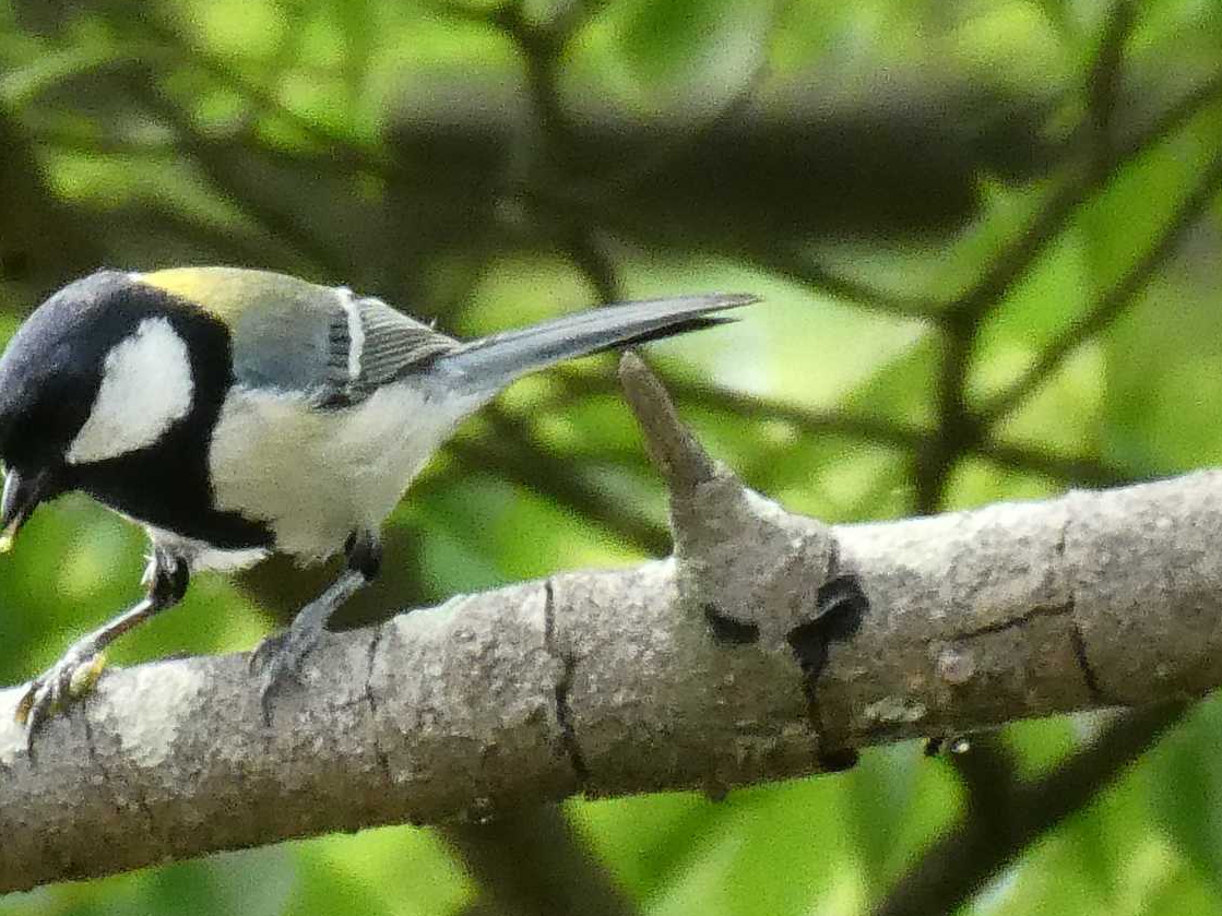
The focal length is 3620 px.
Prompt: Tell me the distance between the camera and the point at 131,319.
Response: 583 millimeters

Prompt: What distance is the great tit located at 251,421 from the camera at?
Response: 581 millimeters

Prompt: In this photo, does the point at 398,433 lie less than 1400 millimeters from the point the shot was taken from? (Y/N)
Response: Y

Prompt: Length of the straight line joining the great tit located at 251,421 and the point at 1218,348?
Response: 180 millimeters

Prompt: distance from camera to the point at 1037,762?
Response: 603 millimeters

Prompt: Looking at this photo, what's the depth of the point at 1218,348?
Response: 639 millimeters

